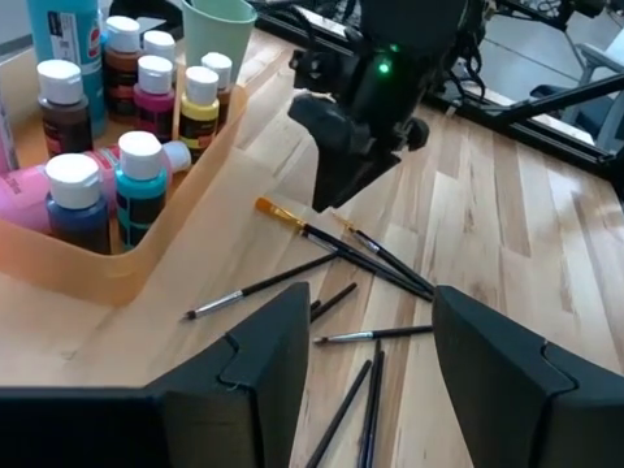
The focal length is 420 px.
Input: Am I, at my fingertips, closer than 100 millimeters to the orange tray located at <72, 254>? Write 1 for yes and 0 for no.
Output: 0
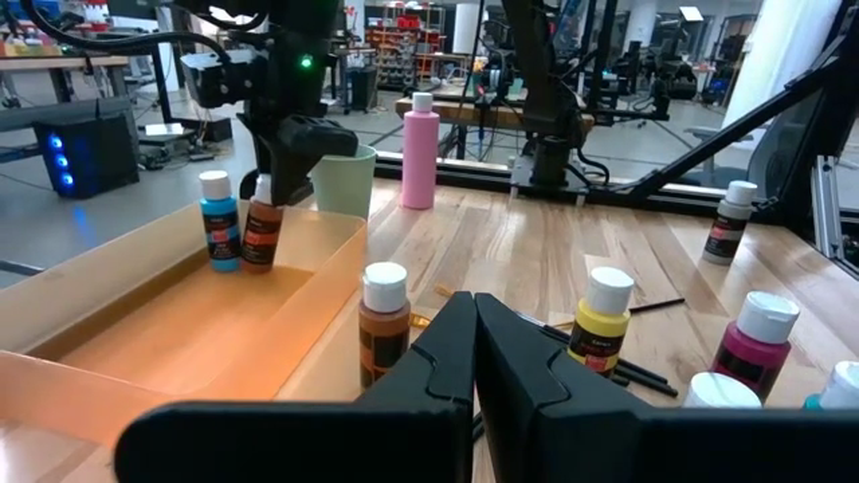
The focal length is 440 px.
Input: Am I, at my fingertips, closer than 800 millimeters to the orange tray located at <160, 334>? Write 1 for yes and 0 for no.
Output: 1
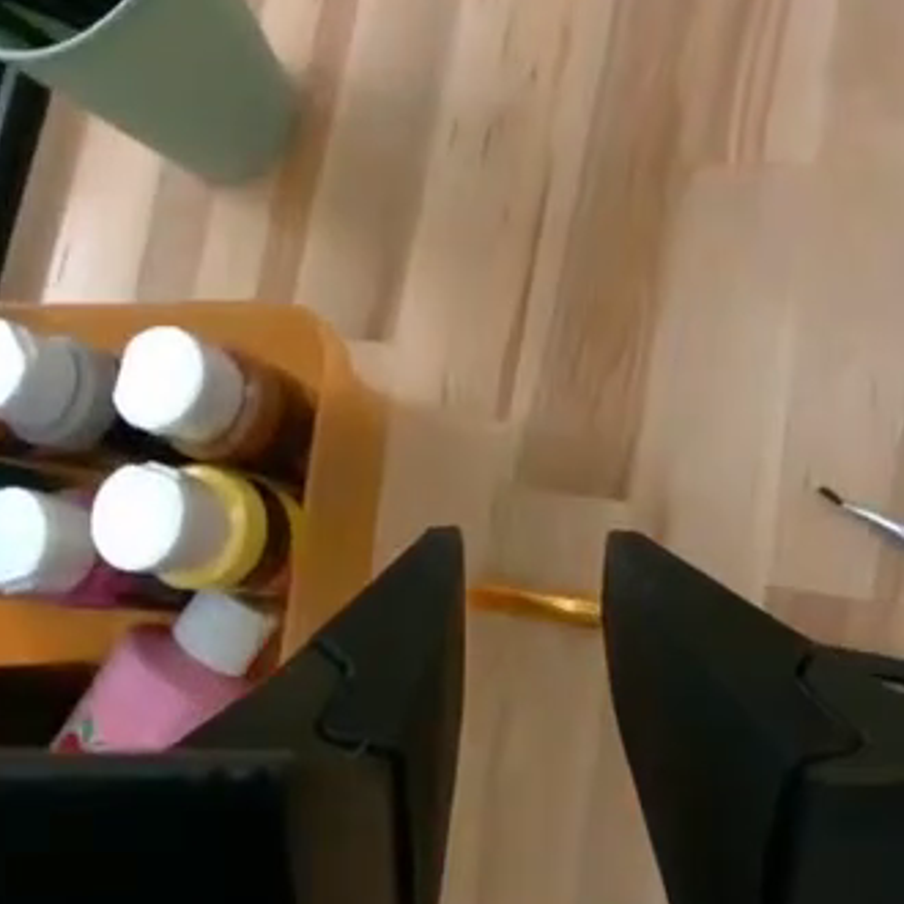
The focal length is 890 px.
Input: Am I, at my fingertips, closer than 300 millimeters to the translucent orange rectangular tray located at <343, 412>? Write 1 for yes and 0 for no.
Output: 1
